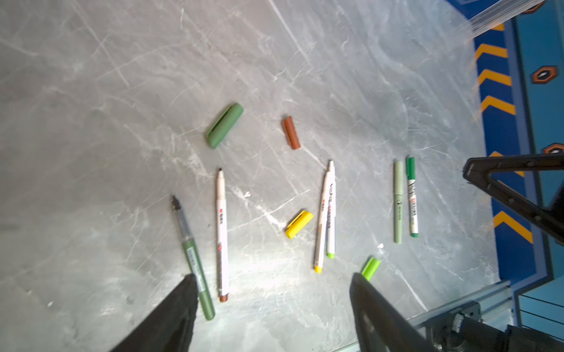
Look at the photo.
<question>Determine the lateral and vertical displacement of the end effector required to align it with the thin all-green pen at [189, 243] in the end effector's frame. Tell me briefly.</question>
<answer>Shift 84 millimetres left and 60 millimetres down.</answer>
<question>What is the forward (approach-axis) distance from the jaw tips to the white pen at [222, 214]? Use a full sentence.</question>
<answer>Ignoring sideways offset, the white pen at [222, 214] is ahead of the fingertips along the approach axis by 110 millimetres.</answer>
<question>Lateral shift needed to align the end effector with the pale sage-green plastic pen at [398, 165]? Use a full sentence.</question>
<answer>Taken left-right from the claw, the pale sage-green plastic pen at [398, 165] is located 229 millimetres right.</answer>
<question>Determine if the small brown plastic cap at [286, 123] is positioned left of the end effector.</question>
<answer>no</answer>
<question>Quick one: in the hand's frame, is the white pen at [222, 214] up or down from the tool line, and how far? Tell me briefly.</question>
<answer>You'd move 45 millimetres down.</answer>
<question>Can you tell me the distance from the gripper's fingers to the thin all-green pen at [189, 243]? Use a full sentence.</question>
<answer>The thin all-green pen at [189, 243] sits 134 millimetres from the gripper's fingertips.</answer>
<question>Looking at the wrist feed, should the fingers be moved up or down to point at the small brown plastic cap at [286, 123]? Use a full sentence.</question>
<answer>In the camera picture, the jaws need to travel toward the small brown plastic cap at [286, 123] by going up.</answer>
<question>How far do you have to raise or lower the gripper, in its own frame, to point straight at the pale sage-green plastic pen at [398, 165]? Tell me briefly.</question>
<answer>Shift 63 millimetres down.</answer>
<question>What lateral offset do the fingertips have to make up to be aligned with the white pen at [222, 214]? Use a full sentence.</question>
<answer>To be in line with the white pen at [222, 214], the fingertips should slide 54 millimetres left.</answer>
